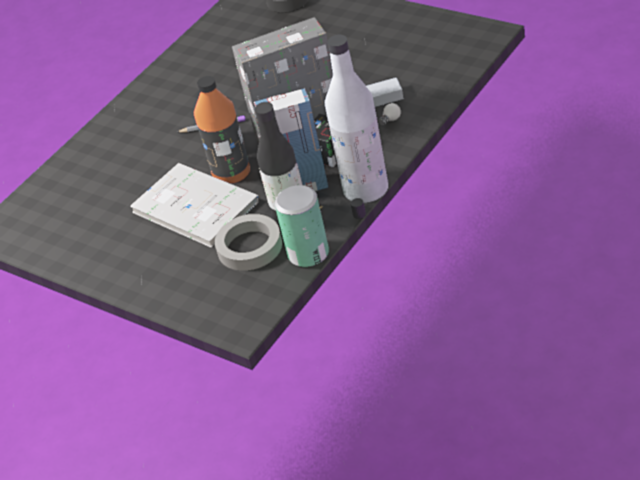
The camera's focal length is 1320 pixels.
How big is the can along its longest side? (Unit: m) Answer: 0.13
How wide do my fingers need to spread to hold the can? (Unit: m) Answer: 0.06
Is the roll of tape's width bigger than 0.05 m? Return a boolean. Answer: True
Report the depth value at the bottle located at [274, 156]. (Unit: m) Answer: 2.08
What is the distance between the camera and the can? (Unit: m) Answer: 2.04
